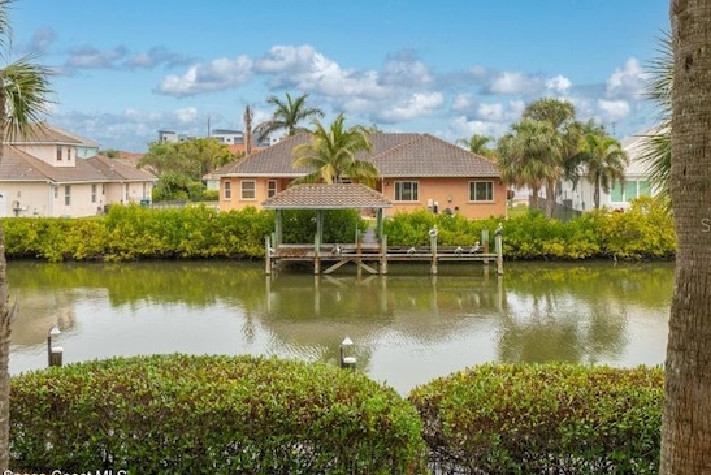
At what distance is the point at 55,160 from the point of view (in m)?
38.3

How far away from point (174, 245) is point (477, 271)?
12.8 m

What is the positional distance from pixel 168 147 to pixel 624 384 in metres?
71.6

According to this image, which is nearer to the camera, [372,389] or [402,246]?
[372,389]

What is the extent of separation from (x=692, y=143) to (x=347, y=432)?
3155 mm

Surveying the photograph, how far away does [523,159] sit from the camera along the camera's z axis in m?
33.7

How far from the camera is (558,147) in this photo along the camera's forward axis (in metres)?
34.1

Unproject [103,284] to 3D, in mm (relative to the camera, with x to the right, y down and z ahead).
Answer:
(-8323, 1541, 22254)

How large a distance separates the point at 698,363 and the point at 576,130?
37547 millimetres

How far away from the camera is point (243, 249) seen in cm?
2846

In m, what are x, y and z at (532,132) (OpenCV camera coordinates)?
(9.02, -5.37, 33.85)

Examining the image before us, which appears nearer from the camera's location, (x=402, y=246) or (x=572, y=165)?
(x=402, y=246)

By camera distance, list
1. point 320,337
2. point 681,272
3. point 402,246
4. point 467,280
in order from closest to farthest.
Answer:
1. point 681,272
2. point 320,337
3. point 467,280
4. point 402,246

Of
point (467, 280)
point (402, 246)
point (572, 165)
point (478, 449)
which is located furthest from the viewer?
point (572, 165)

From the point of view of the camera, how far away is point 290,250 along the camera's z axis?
25.3m

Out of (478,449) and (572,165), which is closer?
(478,449)

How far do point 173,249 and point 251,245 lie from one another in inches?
132

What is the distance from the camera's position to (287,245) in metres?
25.9

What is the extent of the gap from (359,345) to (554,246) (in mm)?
16604

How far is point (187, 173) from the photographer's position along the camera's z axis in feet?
211

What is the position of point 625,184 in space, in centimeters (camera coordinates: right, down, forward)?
(1500, -296, 3680)

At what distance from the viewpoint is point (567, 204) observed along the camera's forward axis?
48928 millimetres

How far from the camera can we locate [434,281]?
2262 centimetres
